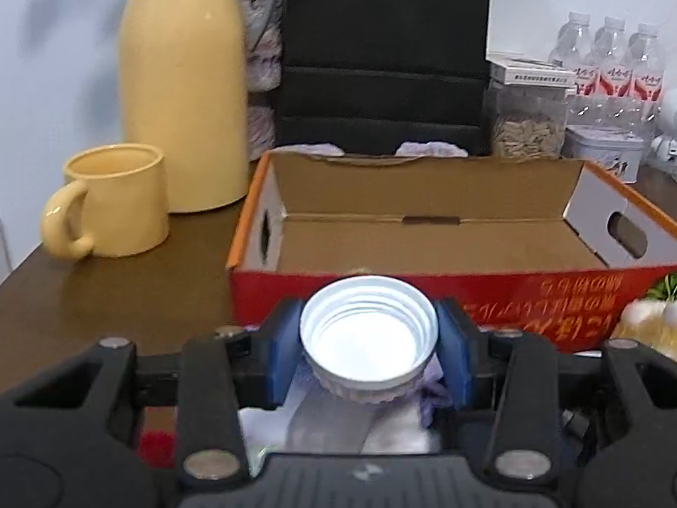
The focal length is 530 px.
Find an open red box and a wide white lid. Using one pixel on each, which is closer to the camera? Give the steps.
Open red box: pixel (468, 284), depth ≈ 29.8 cm
Wide white lid: pixel (369, 337), depth ≈ 13.6 cm
Depths: 13.6 < 29.8
Closer to the camera: wide white lid
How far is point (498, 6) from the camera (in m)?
0.730
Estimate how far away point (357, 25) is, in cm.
63.3
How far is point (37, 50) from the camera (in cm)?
71.6
